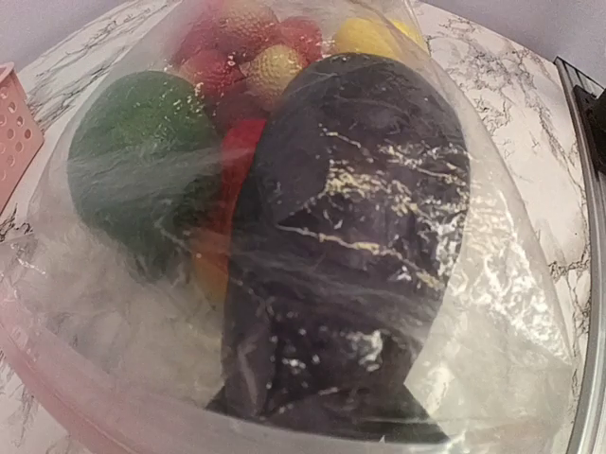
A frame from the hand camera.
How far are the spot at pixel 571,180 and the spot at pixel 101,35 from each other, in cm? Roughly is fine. It comes to 59 cm.
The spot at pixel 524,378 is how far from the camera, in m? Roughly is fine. About 0.15 m.
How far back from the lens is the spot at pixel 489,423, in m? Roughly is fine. It's 0.14 m away.
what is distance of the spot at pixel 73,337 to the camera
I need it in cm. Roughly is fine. Looks like 14 cm.
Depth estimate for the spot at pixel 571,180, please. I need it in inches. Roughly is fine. 9 in, roughly.
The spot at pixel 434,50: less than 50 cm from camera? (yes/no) yes
